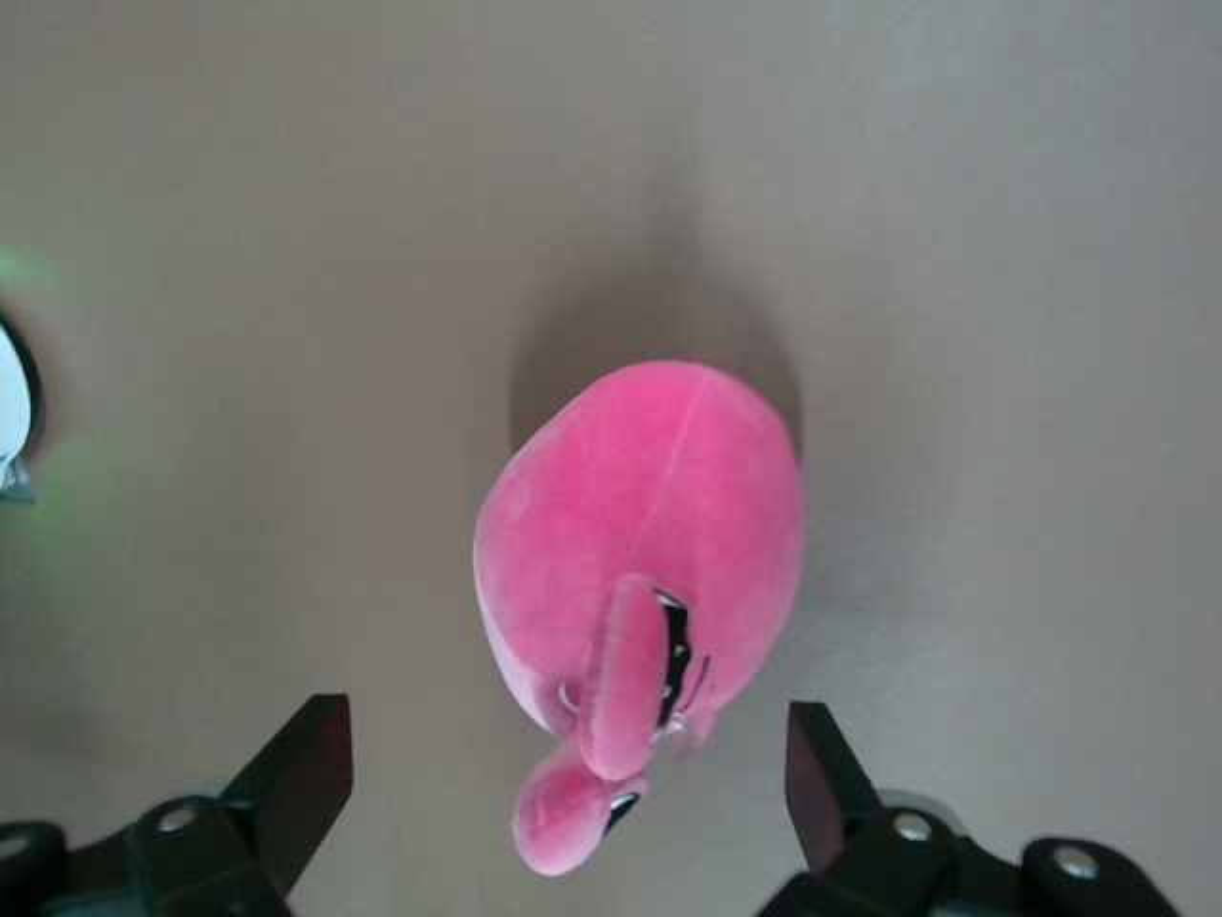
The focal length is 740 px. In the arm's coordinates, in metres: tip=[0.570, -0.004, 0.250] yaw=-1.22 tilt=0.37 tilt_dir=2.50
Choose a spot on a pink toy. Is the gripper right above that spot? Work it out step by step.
Pink toy: pixel (638, 533)
Spot straight below the gripper: (657, 598)
Gap right in the picture ≈ -0.016 m
Gap up in the picture ≈ 0.006 m
Picture right, in the arm's axes = (cos(yaw), sin(yaw)) = (cos(-1.22), sin(-1.22)) = (0.344, -0.939)
Picture up, in the arm's axes = (-sin(yaw), cos(yaw)) = (0.939, 0.344)
Move = gap right · picture right + gap up · picture up = -0.016 · (0.344, -0.939) + 0.006 · (0.939, 0.344) = (0.000, 0.017) m
New position = tip + move = (0.570, -0.004) + (0.000, 0.017) = (0.570, 0.013) m
Length of the move = √(0.000² + 0.017²) = 0.017 m
Lined up (within 0.02 m)? 0.017 < 0.02, so yes
